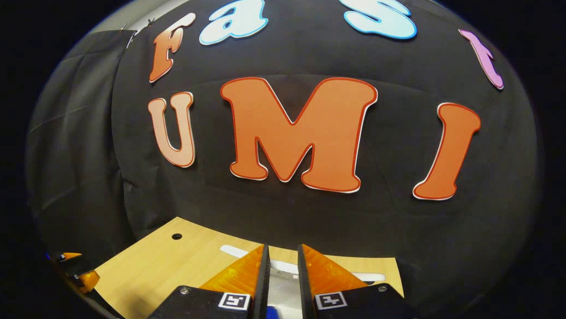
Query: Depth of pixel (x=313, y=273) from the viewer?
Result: Roughly 8.2cm
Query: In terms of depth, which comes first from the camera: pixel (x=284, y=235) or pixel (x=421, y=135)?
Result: Pixel (x=421, y=135)
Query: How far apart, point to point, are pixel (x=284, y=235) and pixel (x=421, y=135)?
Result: Roughly 50.6cm
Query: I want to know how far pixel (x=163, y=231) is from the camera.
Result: Roughly 62.2cm
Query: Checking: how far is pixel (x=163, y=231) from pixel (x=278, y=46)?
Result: Roughly 91.9cm
